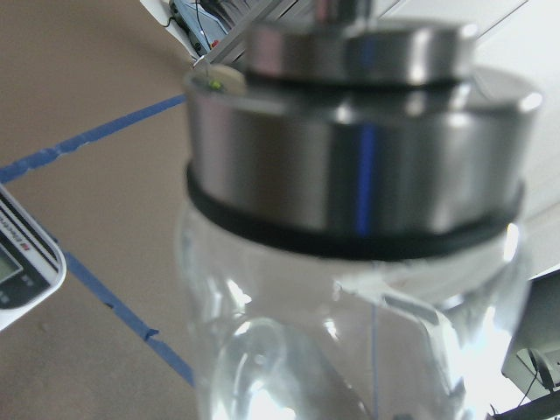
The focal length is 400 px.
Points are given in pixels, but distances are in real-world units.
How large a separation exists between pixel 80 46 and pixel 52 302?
267mm

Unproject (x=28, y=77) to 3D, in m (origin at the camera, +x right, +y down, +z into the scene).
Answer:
(-0.189, -0.098, 0.301)

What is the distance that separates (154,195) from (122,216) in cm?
4.7

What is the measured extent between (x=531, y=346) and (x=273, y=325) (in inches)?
31.96

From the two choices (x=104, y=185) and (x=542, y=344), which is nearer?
(x=104, y=185)

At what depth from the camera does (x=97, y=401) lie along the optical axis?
20.5 cm

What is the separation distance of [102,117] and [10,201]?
0.513 feet

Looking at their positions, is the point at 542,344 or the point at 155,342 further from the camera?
the point at 542,344

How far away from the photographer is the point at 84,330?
8.72 inches

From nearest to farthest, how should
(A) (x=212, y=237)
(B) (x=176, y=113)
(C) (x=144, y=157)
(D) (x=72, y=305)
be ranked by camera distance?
1. (D) (x=72, y=305)
2. (A) (x=212, y=237)
3. (C) (x=144, y=157)
4. (B) (x=176, y=113)

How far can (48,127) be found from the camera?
0.29m

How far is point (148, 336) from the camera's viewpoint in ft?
0.83

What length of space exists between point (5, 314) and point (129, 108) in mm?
254

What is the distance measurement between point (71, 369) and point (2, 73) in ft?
0.70

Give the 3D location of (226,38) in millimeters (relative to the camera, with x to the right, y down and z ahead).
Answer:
(-72, -222, 529)

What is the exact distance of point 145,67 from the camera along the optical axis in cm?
45.6

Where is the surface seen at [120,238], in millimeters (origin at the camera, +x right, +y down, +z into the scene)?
(-112, 21, 281)

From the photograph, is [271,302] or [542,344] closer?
[271,302]

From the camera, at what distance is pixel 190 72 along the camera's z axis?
0.54m

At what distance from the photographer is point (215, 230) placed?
33.9 centimetres

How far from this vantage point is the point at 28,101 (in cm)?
28.8

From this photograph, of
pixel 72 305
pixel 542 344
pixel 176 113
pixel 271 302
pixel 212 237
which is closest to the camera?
pixel 72 305

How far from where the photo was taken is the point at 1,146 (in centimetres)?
24.8
